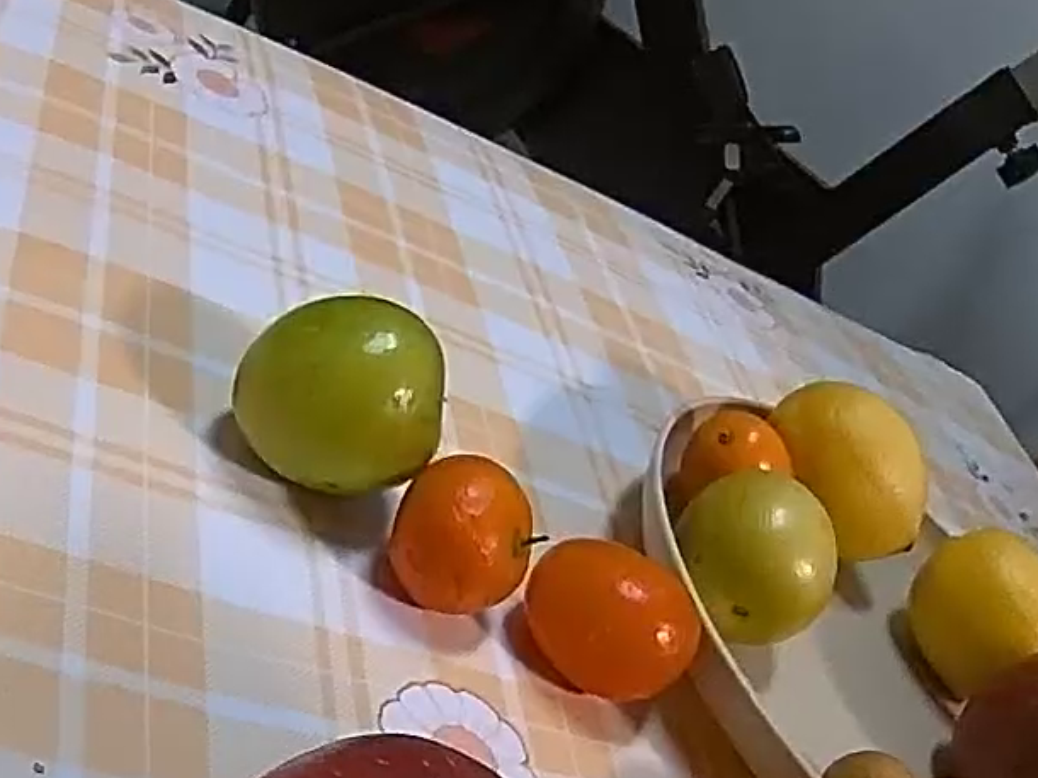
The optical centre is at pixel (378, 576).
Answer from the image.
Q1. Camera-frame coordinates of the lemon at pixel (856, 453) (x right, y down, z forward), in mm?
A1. (158, -34, 366)

